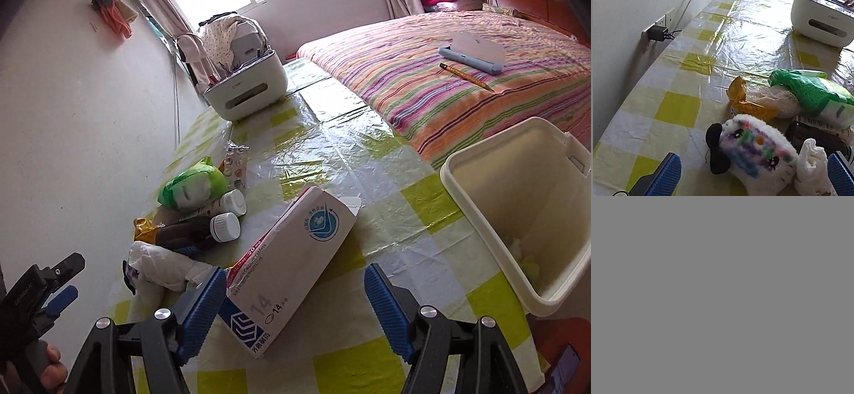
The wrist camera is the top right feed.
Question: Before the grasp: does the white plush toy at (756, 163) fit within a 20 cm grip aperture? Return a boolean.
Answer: True

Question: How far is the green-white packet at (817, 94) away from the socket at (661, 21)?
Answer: 71.0 cm

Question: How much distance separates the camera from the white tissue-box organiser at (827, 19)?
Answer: 46.7 cm

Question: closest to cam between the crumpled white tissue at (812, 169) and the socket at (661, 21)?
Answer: The crumpled white tissue

